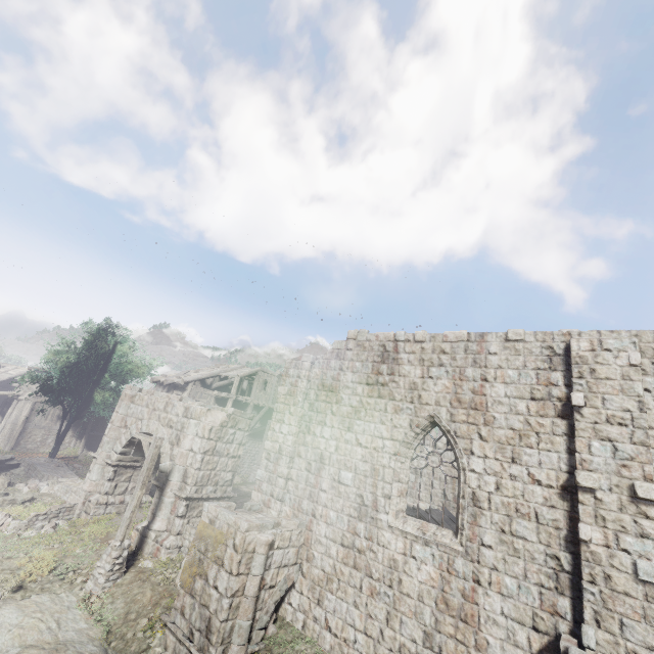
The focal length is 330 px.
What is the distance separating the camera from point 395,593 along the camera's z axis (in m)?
8.72

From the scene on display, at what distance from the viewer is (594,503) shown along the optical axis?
7.11 m

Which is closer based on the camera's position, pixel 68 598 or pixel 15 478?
pixel 68 598

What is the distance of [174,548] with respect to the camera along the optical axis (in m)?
12.8

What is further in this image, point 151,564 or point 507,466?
point 151,564

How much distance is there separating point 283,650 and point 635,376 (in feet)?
37.7

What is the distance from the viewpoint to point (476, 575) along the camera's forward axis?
798 centimetres

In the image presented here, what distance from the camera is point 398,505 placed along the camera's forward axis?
31.8 feet

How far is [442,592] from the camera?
8.20m

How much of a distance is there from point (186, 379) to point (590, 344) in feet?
85.4

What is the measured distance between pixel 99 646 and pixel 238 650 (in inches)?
156

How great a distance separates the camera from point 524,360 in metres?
9.20

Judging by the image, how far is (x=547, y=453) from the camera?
8.12 metres

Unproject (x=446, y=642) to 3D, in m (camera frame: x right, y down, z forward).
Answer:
(2.83, 7.49, 7.77)

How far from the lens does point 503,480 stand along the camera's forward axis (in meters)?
8.41

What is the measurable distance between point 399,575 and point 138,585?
8.84 metres

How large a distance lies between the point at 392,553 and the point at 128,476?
14455mm

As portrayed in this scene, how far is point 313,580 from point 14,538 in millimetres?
12806

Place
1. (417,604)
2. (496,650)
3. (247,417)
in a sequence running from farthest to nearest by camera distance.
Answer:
(247,417)
(417,604)
(496,650)

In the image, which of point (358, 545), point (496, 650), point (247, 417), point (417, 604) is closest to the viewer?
point (496, 650)

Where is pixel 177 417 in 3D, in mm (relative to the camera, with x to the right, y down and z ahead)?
(-7110, 4295, 15531)

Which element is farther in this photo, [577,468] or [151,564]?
[151,564]

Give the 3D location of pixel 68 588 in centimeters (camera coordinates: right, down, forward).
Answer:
(-869, 879, 1101)
